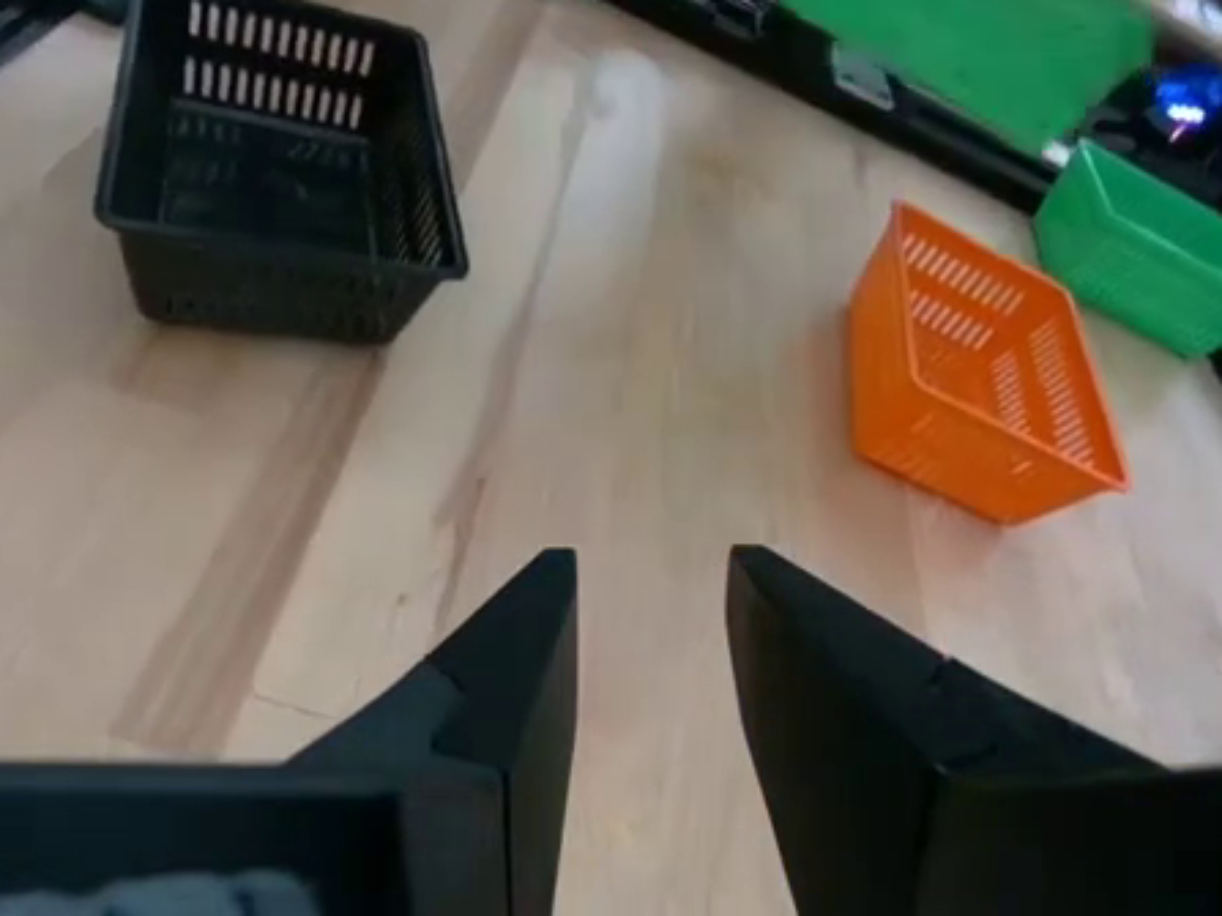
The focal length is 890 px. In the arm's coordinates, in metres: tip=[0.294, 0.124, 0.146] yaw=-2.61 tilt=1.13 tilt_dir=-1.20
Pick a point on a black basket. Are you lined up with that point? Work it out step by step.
Black basket: at (277, 203)
Where the gripper would land if lowered vertically: (404, 904)
Offset right in the picture ≈ -0.084 m
Offset up in the picture ≈ 0.246 m
Picture right, in the arm's axes = (cos(yaw), sin(yaw)) = (cos(-2.61), sin(-2.61)) = (-0.862, -0.507)
Picture up, in the arm's axes = (-sin(yaw), cos(yaw)) = (0.507, -0.862)
Move = offset right × picture right + offset up × picture up = -0.084 × (-0.862, -0.507) + 0.246 × (0.507, -0.862) = (0.197, -0.169) m
New position = tip + move = (0.294, 0.124) + (0.197, -0.169) = (0.491, -0.045) m
Distance to move = √(0.197² + (-0.169)²) = 0.260 m
Lined up (within 0.02 m)? 0.260 ≥ 0.02, so no
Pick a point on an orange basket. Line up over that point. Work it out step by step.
Orange basket: at (982, 422)
Where the gripper would land if lowered vertically: (404, 904)
Offset right in the picture ≈ 0.206 m
Offset up in the picture ≈ 0.186 m
Picture right, in the arm's axes = (cos(yaw), sin(yaw)) = (cos(-2.61), sin(-2.61)) = (-0.862, -0.507)
Picture up, in the arm's axes = (-sin(yaw), cos(yaw)) = (0.507, -0.862)
Move = offset right × picture right + offset up × picture up = 0.206 × (-0.862, -0.507) + 0.186 × (0.507, -0.862) = (-0.083, -0.265) m
New position = tip + move = (0.294, 0.124) + (-0.083, -0.265) = (0.211, -0.141) m
Distance to move = √((-0.083)² + (-0.265)²) = 0.278 m
Lined up before moving (within 0.02 m)? 0.278 ≥ 0.02, so no
